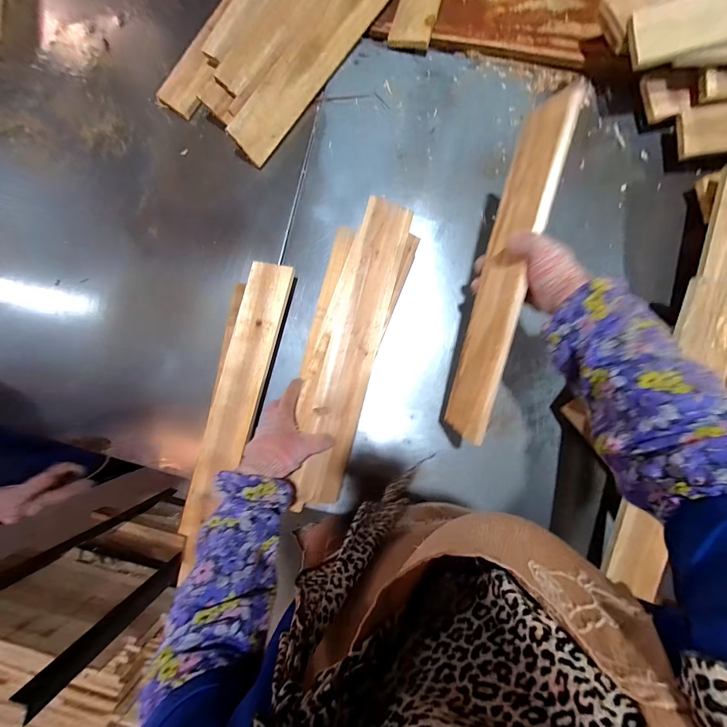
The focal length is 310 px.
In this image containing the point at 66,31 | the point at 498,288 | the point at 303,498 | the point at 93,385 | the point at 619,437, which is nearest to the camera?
the point at 619,437

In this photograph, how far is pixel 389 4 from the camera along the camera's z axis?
0.597 m

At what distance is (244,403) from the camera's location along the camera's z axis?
547mm

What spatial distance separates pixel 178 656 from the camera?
29.2cm

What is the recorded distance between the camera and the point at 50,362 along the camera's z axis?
70.7 cm

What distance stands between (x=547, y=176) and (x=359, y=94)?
438mm

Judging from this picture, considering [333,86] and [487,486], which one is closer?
[487,486]

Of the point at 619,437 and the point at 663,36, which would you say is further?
the point at 663,36

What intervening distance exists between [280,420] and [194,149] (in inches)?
21.67

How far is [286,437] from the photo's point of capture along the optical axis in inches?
18.16

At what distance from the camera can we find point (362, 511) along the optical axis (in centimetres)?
29.7

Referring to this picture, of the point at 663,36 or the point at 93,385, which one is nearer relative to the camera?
the point at 663,36

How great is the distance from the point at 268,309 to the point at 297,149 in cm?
34.3

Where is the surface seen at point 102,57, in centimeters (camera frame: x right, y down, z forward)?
(-48.8, -57.2, 58.5)

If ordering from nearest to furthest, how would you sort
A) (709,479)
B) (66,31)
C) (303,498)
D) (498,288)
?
(709,479), (498,288), (303,498), (66,31)

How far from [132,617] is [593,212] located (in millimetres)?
1287

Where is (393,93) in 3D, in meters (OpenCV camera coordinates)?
(0.058, -0.527, 0.608)

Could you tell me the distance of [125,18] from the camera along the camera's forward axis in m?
0.596

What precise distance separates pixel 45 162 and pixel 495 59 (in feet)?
3.092

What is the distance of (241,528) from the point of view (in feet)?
1.255

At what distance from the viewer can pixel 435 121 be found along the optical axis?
0.605m

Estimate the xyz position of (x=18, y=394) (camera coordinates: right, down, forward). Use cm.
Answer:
(-72.0, 6.5, 65.1)

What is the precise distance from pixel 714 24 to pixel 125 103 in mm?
991
